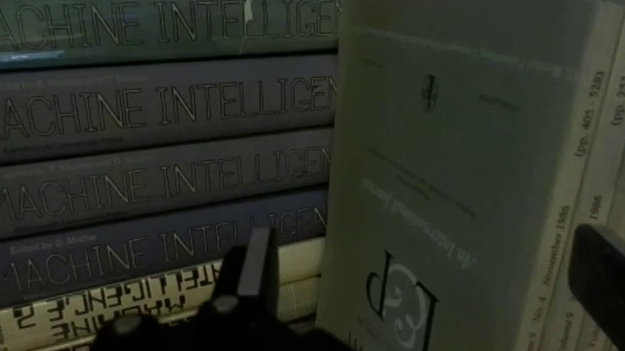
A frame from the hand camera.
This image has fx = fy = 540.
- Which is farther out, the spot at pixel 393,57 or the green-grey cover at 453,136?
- The farther one is the spot at pixel 393,57.
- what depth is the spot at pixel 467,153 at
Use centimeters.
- 20 cm from the camera.
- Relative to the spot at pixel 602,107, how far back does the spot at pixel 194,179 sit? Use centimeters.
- Approximately 14 cm.
